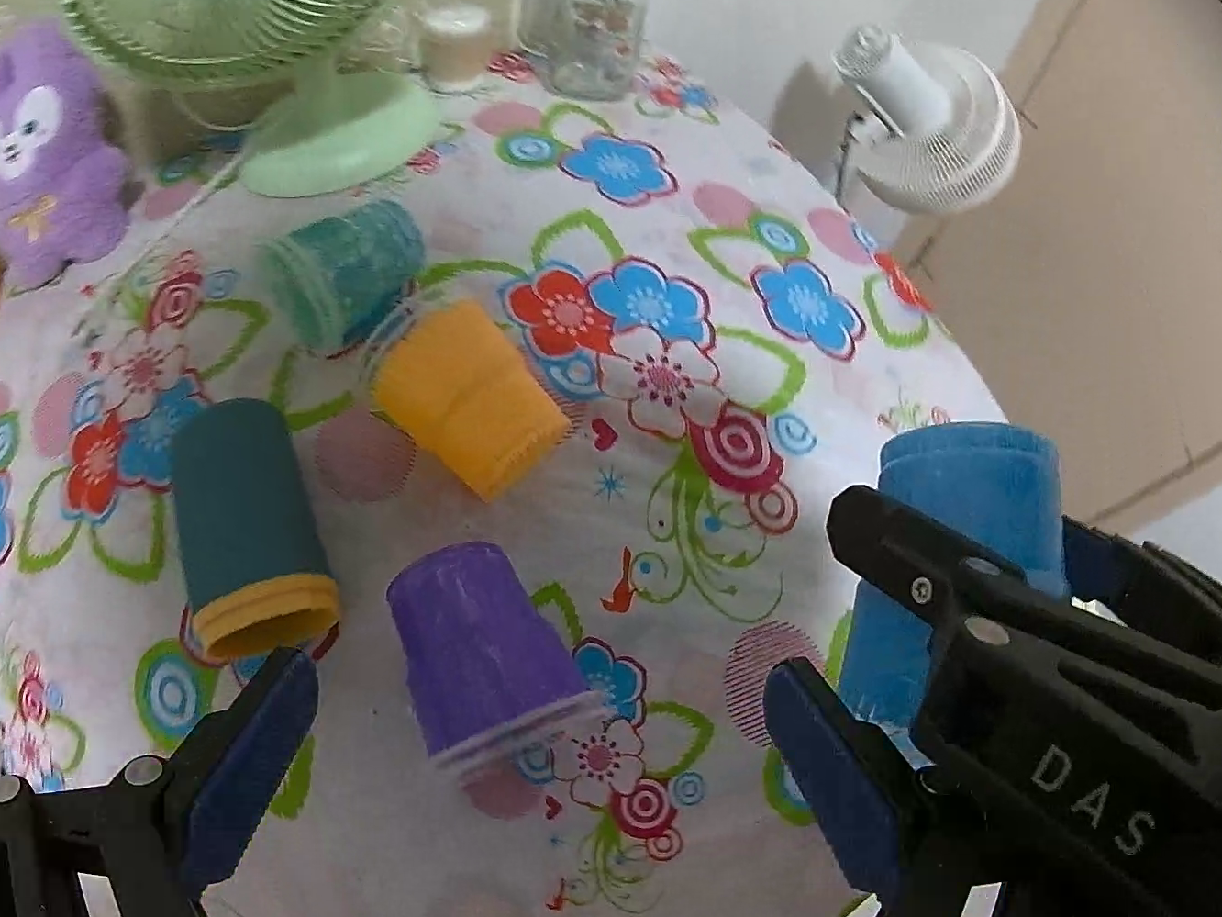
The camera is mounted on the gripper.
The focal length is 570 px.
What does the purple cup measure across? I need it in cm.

5.6

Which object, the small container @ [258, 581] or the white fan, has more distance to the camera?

white fan

